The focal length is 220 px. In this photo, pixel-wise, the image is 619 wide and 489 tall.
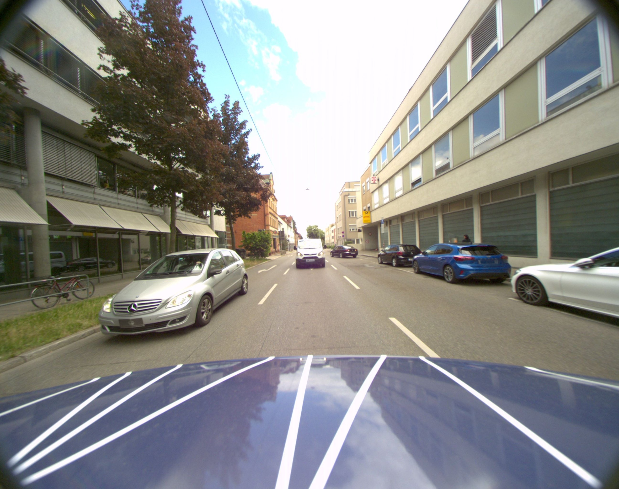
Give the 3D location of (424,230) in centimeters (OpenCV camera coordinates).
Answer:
(944, -137, 1800)

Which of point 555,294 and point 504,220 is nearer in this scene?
point 555,294

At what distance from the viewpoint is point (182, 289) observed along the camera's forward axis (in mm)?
4375

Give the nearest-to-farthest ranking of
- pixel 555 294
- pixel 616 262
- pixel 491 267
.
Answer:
pixel 616 262
pixel 555 294
pixel 491 267

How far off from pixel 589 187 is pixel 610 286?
252 inches

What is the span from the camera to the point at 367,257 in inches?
1027

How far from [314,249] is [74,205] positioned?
473 inches

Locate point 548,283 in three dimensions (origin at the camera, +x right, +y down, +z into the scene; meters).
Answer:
(4.93, 0.76, 4.51)

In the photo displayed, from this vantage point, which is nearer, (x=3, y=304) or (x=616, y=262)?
(x=616, y=262)

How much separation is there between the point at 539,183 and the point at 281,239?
42631 mm

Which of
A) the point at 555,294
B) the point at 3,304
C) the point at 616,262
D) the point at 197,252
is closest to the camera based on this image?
the point at 616,262

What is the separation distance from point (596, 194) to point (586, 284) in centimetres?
603

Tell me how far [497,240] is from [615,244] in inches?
167

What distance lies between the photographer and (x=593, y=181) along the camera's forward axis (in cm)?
719

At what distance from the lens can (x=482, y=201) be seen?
1179 centimetres

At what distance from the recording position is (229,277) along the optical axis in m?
6.02

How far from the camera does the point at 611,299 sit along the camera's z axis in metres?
3.50

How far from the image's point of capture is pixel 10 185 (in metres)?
7.89

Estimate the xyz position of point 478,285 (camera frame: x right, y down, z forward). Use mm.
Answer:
(6119, 1405, 7931)

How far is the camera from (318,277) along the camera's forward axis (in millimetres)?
10847

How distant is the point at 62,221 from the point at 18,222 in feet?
11.9

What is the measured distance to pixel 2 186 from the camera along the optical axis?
7.67m

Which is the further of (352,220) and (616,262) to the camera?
(352,220)
